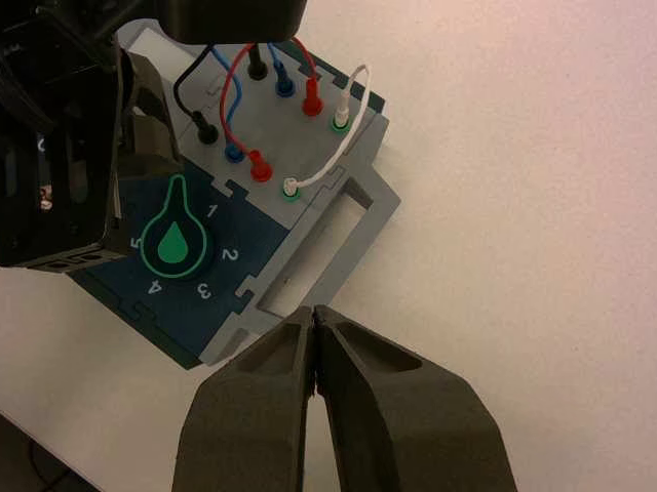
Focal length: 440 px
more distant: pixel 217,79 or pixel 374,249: Pixel 374,249.
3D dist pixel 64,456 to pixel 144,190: 0.24 m.
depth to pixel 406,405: 0.08 m.
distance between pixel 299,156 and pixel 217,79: 0.08 m.
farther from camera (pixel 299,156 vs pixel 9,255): Pixel 299,156.
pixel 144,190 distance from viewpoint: 0.28 m.
